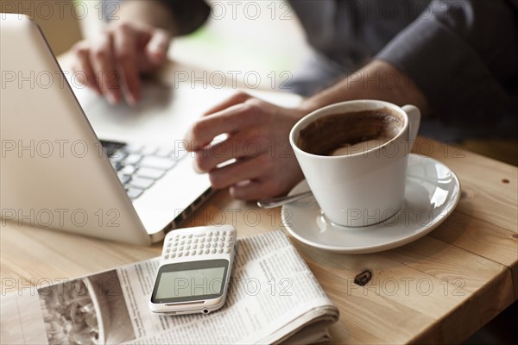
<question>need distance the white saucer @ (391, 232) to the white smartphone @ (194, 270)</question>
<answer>~165 mm</answer>
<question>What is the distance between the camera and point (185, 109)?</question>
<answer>~1066 mm</answer>
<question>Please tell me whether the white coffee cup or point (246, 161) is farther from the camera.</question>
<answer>Point (246, 161)</answer>
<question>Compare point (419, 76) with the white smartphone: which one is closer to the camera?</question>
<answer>The white smartphone</answer>
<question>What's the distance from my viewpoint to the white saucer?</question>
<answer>~791 mm</answer>
